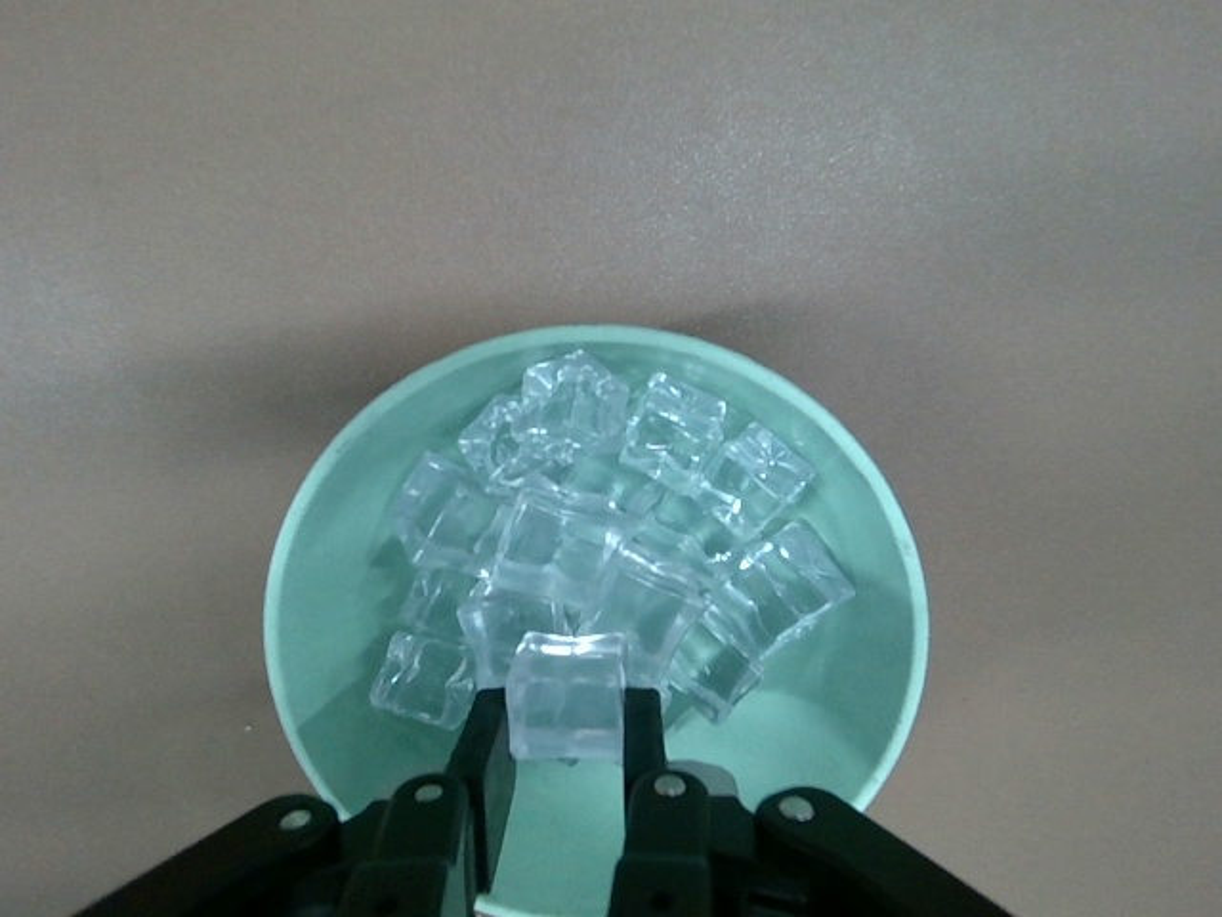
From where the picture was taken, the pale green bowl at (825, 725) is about 17.0 cm away.
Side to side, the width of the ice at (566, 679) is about 2.4 cm.
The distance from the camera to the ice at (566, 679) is 15.4 cm.
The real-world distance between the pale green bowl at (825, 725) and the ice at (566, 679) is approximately 6.3 cm.
